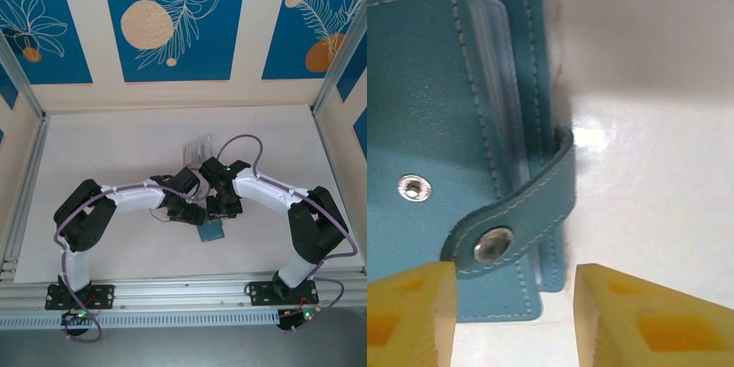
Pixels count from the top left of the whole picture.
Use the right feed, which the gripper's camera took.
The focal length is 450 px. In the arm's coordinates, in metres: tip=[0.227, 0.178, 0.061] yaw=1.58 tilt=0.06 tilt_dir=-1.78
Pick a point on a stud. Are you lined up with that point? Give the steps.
Stud: pixel (413, 186)
Where the gripper would land: (518, 249)
Gap right in the image: about -0.029 m
Gap up in the image: about 0.004 m
Image right, in the arm's axes = (cos(yaw), sin(yaw)) = (cos(1.58), sin(1.58)) = (-0.009, 1.000)
Image up, in the arm's axes = (-sin(yaw), cos(yaw)) = (-1.000, -0.009)
Move = gap right * image right + gap up * image up = -0.029 * (-0.009, 1.000) + 0.004 * (-1.000, -0.009) = (-0.004, -0.029) m
New position = tip + move = (0.227, 0.178) + (-0.004, -0.029) = (0.223, 0.149) m
Distance to move = sqrt((-0.004)^2 + (-0.029)^2) = 0.029 m
Lined up (within 0.02 m)? 0.029 >= 0.02, so no
